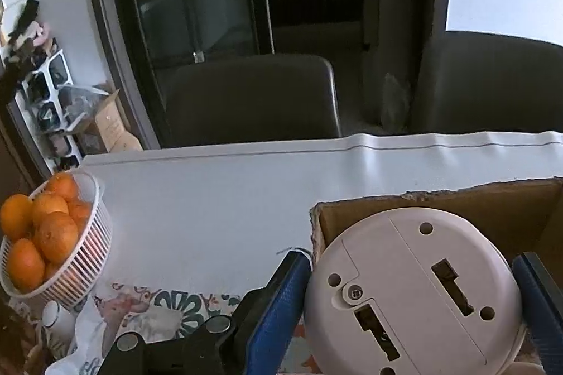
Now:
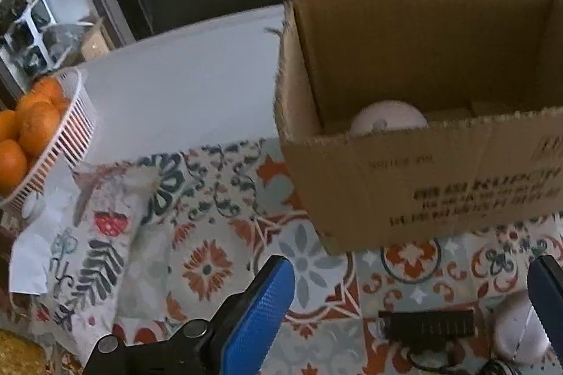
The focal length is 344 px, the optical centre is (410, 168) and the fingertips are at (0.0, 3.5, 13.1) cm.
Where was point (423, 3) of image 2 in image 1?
[441, 205]
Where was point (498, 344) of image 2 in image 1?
out of view
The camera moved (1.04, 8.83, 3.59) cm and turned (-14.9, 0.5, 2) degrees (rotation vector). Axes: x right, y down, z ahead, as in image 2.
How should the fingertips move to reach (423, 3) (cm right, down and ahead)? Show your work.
In image 1: (441, 205)
Lens distortion: too large to triangulate
Depth ≈ 24.4 cm
Right of the camera ≈ 1.0 cm
Down from the camera ≈ -12.8 cm
From the fingertips = (right, down, depth) - fingertips = (1.0, -12.8, 24.4) - (0.0, 3.5, 13.1) = (1.0, -16.3, 11.3) cm
If I closed now, would that point be between the fingertips? no
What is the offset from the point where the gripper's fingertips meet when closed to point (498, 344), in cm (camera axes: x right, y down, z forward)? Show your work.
In image 1: out of view, so can't triangulate
Depth ≈ 21.9 cm
Right of the camera ≈ 6.3 cm
Down from the camera ≈ 12.7 cm
From the fingertips = (right, down, depth) - fingertips = (6.3, 12.7, 21.9) - (0.0, 3.5, 13.1) = (6.3, 9.2, 8.8) cm
If I closed now, would that point be between the fingertips? no
